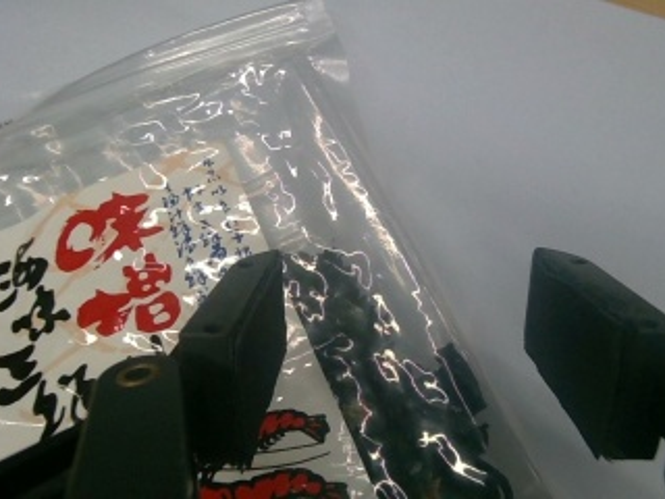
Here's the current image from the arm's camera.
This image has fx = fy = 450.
camera to the spot at pixel <618, 252> distance pls
Report lengths in meters. Tell me briefly.
About 0.134m from the camera.
Give the depth of the spot at pixel <38, 302> relative to the camera. Report lengths in meters. Tell me briefly.
About 0.132m.
what depth is the red-and-black label near <136, 302> at
Report lengths in meters. Tell me briefly.
It's roughly 0.126m from the lens.
Compute the depth of the spot at pixel <643, 119> in camera coordinates. Report lengths in meters. Tell me briefly.
About 0.152m.
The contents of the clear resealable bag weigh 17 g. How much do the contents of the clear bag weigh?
The contents of the bag weigh 17 g.
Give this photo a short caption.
Gripper reaching for a bag of dried food
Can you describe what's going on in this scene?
A clear, shiny resealable bag with dark contents lies on a pale surface, and its label has large red and black brush-style characters with red pictures near the bottom. Two dark gripper fingers are in front of the camera, one overlapping the bag and the other over to the right.
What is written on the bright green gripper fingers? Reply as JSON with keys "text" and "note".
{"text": null, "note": "The gripper fingers are black, not bright green, and no writing is visible on them."}
